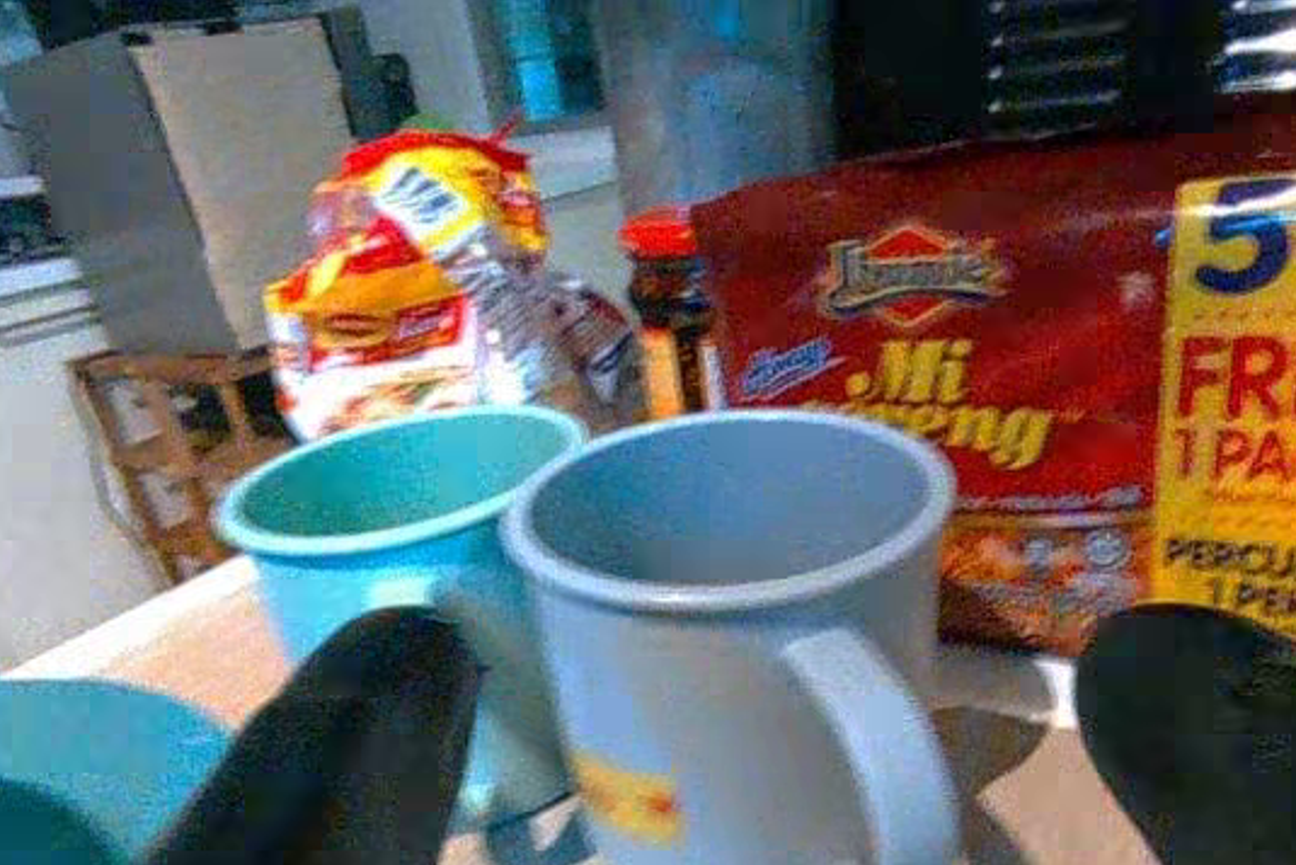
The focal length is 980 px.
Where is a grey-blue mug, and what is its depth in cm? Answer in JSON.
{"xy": [744, 660], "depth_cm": 15.2}
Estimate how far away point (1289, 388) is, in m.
0.197
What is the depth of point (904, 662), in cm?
16.7
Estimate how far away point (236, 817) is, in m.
0.062
